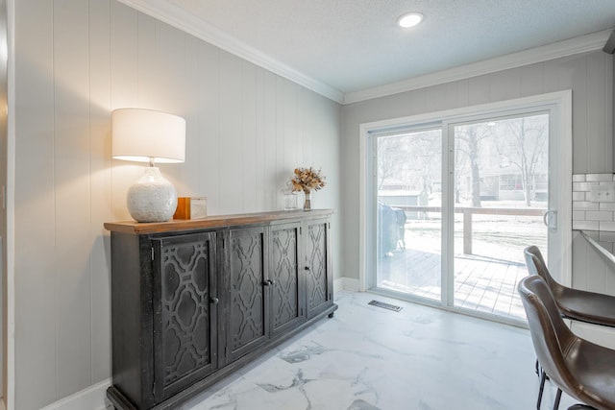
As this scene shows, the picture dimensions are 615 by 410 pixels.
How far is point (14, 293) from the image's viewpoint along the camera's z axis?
1.47 metres

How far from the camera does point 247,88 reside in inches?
105

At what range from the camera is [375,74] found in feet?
10.4

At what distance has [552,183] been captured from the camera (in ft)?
8.69

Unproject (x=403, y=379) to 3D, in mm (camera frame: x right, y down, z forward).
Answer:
(651, 1190, 2012)

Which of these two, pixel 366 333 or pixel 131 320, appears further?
pixel 366 333

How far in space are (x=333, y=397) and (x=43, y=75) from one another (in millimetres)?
2453

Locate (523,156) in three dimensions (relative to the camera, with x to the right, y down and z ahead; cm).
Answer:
(203, -46, 279)

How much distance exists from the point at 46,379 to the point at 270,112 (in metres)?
2.49

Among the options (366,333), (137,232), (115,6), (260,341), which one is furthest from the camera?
(366,333)

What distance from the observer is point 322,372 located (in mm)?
2104

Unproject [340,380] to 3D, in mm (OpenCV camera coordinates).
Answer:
(225, 1193, 2006)

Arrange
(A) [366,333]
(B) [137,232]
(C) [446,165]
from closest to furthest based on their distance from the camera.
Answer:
(B) [137,232] < (A) [366,333] < (C) [446,165]

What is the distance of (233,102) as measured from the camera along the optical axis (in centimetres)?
255

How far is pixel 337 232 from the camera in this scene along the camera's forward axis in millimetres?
3865

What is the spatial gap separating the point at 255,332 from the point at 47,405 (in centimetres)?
118

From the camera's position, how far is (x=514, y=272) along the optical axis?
2896 millimetres

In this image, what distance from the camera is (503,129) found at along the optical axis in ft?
9.47

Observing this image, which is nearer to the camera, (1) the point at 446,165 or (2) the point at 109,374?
(2) the point at 109,374

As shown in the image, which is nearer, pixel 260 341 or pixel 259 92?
pixel 260 341

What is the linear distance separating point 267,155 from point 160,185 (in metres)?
1.32

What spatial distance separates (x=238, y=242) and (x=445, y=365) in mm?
1756

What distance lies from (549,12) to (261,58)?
224cm
